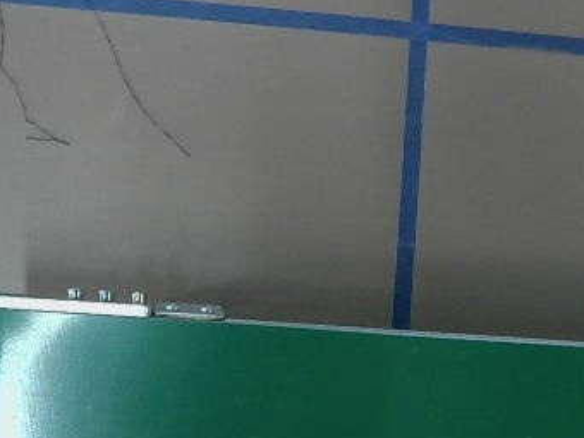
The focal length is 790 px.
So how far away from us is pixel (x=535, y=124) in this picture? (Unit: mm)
454 millimeters.
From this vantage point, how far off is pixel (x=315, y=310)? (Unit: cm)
Maybe 43.2 centimeters.
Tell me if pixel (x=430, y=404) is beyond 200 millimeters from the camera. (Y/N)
Y
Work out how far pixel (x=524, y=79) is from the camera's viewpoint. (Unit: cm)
The depth is 45.5 centimeters.
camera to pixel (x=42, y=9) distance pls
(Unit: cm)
That's 42.5 centimeters.
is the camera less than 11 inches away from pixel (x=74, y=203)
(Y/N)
N
